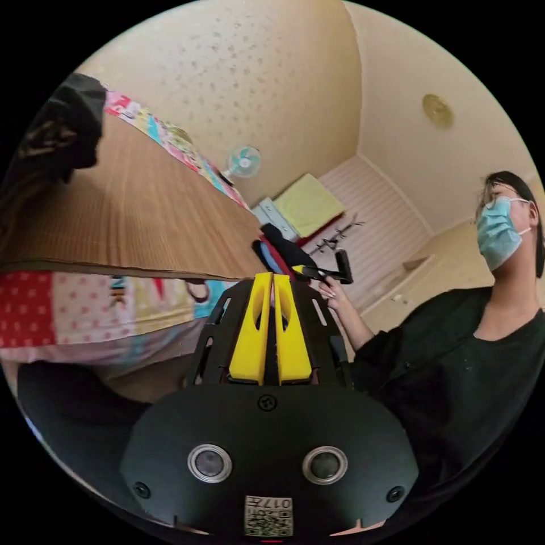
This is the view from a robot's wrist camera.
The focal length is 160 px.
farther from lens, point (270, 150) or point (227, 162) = point (270, 150)
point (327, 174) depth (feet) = 9.2
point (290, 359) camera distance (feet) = 0.2
